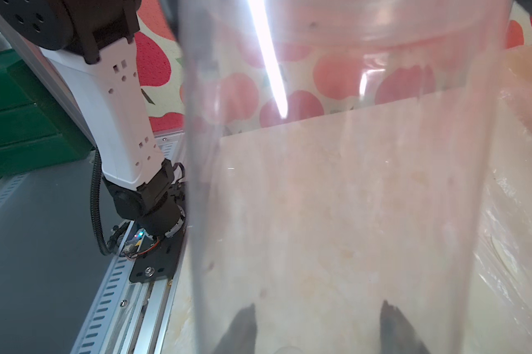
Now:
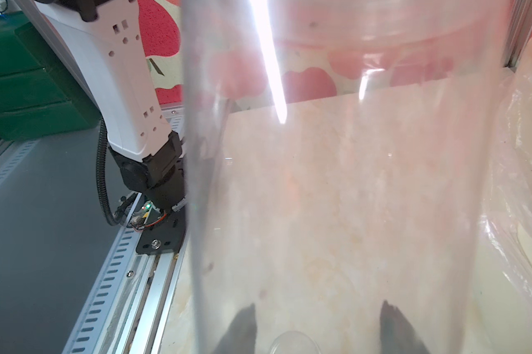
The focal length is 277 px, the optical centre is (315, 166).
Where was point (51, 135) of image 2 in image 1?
[40, 169]
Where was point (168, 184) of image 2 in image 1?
[161, 211]
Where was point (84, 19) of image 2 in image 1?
[87, 62]
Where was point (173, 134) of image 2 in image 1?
[165, 161]
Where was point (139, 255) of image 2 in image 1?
[133, 284]
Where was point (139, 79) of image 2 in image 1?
[135, 112]
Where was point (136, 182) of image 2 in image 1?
[130, 210]
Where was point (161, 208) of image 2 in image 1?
[154, 234]
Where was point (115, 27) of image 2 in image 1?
[115, 67]
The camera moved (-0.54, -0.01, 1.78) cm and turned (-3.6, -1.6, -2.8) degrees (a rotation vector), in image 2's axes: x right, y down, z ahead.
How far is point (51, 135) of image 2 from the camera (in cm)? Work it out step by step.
Same point in image 1: (40, 169)
Lens distortion: small
Without the rotation = (40, 169) rotated by (3.6, 1.6, 2.8) degrees = (55, 139)
Parallax in x = 55 - 51 = 4 px, too small to triangulate
Depth ~ 70.0 cm
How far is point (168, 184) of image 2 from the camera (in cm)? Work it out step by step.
Same point in image 1: (161, 211)
Lens distortion: small
Without the rotation = (161, 211) rotated by (3.6, 1.6, 2.8) degrees = (171, 186)
Parallax in x = 171 - 168 = 3 px, too small to triangulate
Depth ~ 44.0 cm
